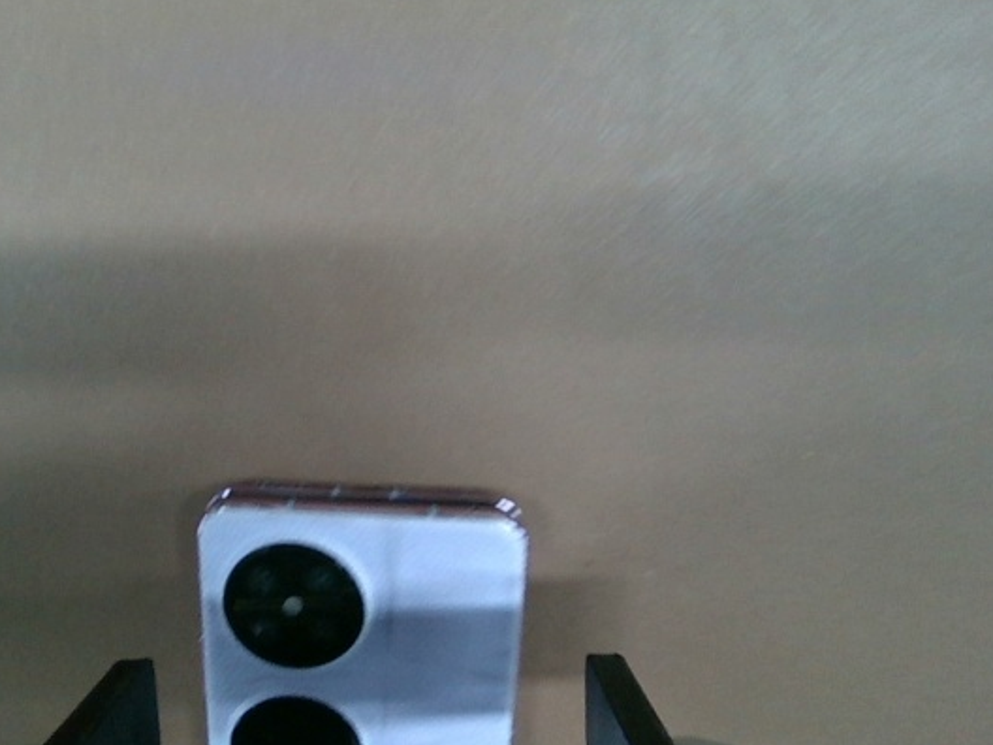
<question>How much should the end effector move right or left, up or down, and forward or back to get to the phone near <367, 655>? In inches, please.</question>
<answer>0.0 to the left, then 0.1 up, then 0.1 forward</answer>
